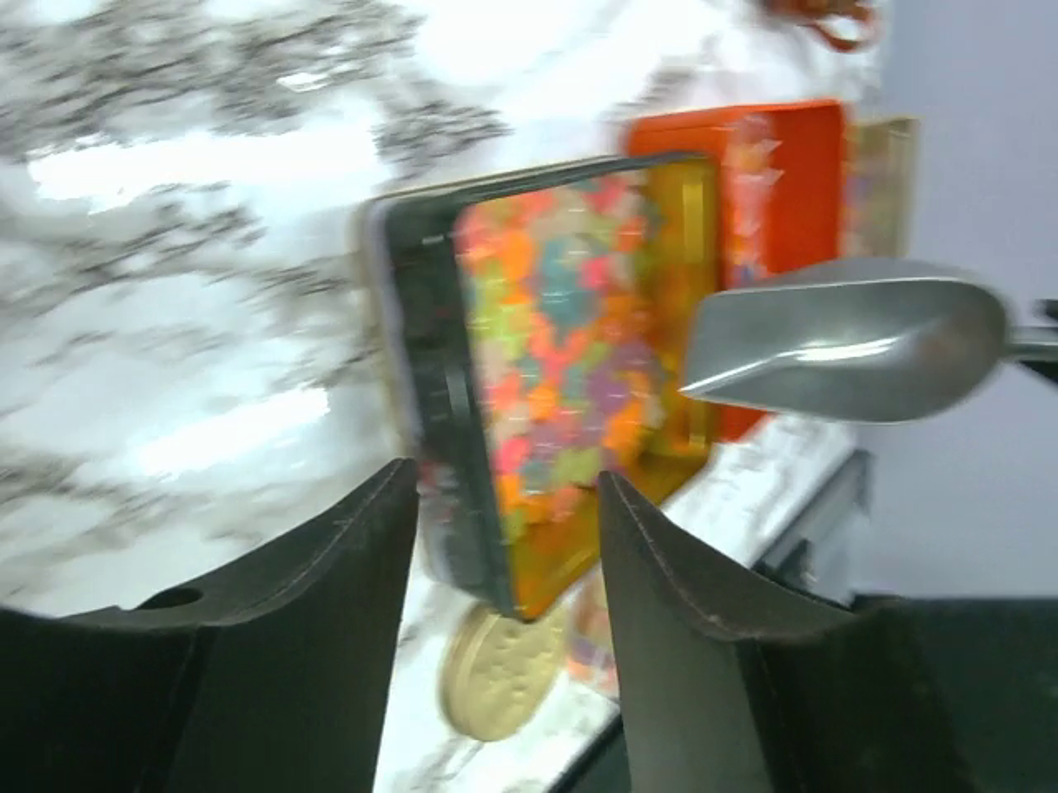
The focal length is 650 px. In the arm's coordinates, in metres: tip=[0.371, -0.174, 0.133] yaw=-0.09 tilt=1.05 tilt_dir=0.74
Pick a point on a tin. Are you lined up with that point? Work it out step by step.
Tin: at (433, 380)
Spot straight below the gripper: (266, 422)
Gap right in the picture ≈ 0.046 m
Gap up in the picture ≈ 0.012 m
Picture right, in the arm's axes = (cos(yaw), sin(yaw)) = (cos(-0.09), sin(-0.09)) = (0.996, -0.090)
Picture up, in the arm's axes = (-sin(yaw), cos(yaw)) = (0.090, 0.996)
Move = gap right × picture right + gap up × picture up = 0.046 × (0.996, -0.090) + 0.012 × (0.090, 0.996) = (0.047, 0.008) m
Target = tip + move = (0.371, -0.174) + (0.047, 0.008) = (0.418, -0.166) m
Distance to move = √(0.047² + 0.008²) = 0.048 m
Lined up (within 0.02 m)? 0.048 ≥ 0.02, so no
